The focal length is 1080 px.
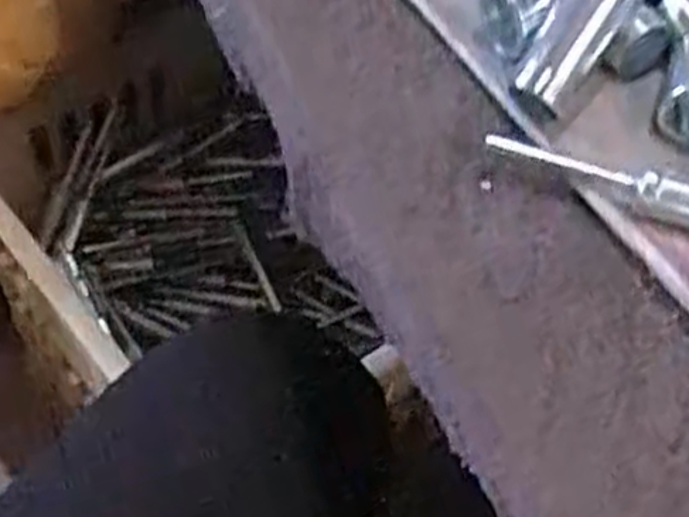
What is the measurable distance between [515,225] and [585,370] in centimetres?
6.2

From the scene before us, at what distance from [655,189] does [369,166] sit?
4.14 inches

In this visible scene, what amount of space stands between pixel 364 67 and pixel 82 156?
48.6 cm

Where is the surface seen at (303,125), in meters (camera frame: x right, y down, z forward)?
(-0.016, -0.052, 0.431)

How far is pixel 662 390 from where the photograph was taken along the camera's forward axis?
34.5 cm

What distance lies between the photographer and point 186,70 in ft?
2.631

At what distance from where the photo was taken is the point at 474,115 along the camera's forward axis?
0.409m

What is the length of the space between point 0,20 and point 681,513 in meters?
0.536

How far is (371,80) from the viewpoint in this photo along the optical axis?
1.404ft

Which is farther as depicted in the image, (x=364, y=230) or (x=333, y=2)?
(x=333, y=2)

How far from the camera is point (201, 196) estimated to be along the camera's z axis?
0.895 metres

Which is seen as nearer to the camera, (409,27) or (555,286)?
(555,286)

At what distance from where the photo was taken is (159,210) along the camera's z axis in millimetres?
892

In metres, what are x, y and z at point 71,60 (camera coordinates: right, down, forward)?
(-0.182, -0.132, 0.741)

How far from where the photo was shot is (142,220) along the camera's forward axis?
2.928 feet

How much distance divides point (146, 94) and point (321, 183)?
1.426 ft

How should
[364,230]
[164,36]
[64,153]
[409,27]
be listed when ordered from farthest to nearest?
[64,153] → [164,36] → [409,27] → [364,230]

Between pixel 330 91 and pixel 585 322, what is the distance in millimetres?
142

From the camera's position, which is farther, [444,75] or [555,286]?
[444,75]

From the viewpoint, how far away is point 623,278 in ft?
1.207

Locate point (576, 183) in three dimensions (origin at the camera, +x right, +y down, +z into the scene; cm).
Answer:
(8.5, -2.7, 39.4)

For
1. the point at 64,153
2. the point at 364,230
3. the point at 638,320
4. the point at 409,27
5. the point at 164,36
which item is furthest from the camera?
the point at 64,153

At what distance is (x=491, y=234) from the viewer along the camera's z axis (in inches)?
15.04
